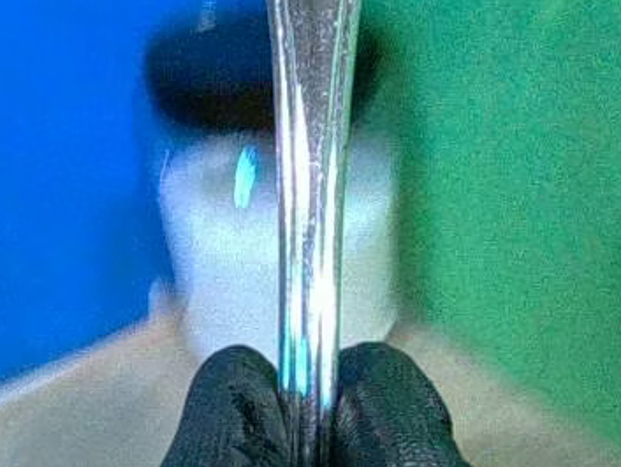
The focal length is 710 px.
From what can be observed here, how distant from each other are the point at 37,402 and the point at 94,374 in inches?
1.28

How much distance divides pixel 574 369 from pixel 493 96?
117 millimetres

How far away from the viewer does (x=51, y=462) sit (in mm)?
322

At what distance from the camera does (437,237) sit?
345 mm

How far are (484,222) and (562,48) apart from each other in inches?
3.34

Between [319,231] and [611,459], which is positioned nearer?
[319,231]

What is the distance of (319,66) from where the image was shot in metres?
0.09

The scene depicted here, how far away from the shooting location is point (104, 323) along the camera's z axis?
0.39 meters

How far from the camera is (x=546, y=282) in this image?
0.30m

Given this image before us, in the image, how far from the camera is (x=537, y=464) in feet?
1.02

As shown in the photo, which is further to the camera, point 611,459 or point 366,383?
point 611,459

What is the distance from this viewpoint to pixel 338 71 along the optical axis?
0.306 feet

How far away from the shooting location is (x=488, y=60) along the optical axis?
279 millimetres

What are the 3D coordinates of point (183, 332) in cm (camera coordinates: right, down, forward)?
(-7.2, 5.6, 39.6)

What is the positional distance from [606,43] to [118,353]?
0.909ft

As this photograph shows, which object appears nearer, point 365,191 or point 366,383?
point 366,383

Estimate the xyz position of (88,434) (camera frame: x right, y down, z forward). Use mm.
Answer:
(-109, 99, 337)

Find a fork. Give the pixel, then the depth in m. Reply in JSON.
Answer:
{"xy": [314, 148], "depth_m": 0.090}
